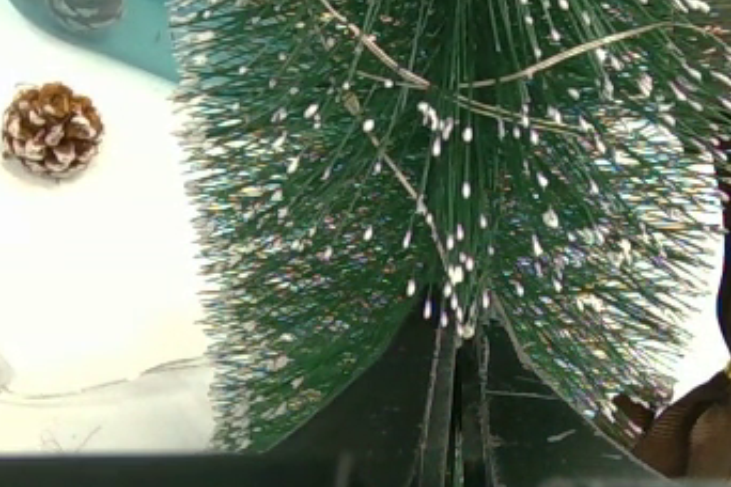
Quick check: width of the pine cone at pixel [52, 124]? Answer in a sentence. The pine cone at pixel [52, 124] is roughly 4.2 centimetres across.
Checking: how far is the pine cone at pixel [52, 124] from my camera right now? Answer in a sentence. The pine cone at pixel [52, 124] is at a depth of 37.8 centimetres.
